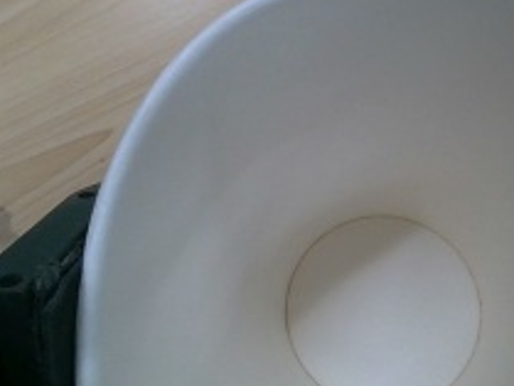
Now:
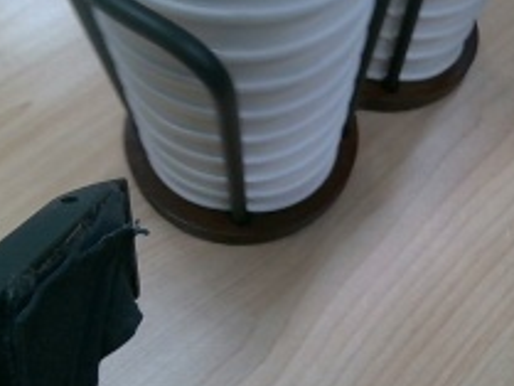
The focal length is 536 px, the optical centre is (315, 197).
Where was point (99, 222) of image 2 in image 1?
on the gripper
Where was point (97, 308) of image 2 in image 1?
on the gripper
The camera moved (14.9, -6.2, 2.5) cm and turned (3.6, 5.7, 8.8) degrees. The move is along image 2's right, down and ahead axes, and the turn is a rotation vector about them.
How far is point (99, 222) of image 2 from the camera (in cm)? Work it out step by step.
Match in image 1: it moves with the camera, so can't triangulate
Estimated depth: about 8.4 cm
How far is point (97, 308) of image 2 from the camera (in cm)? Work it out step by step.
Match in image 1: it moves with the camera, so can't triangulate
Estimated depth: about 8.2 cm
